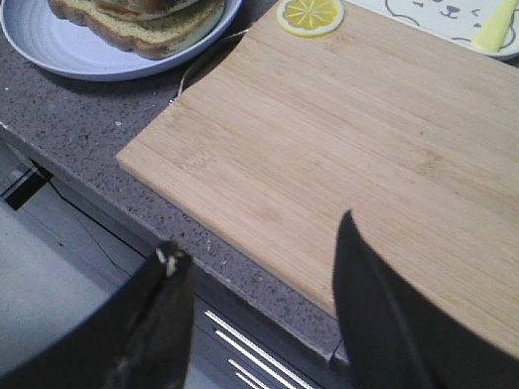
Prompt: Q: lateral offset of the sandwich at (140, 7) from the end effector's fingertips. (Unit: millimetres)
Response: left: 92

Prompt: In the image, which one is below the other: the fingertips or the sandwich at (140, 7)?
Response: the fingertips

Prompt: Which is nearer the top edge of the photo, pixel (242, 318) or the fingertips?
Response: the fingertips

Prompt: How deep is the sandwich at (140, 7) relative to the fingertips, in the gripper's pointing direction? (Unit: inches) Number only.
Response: 11.9

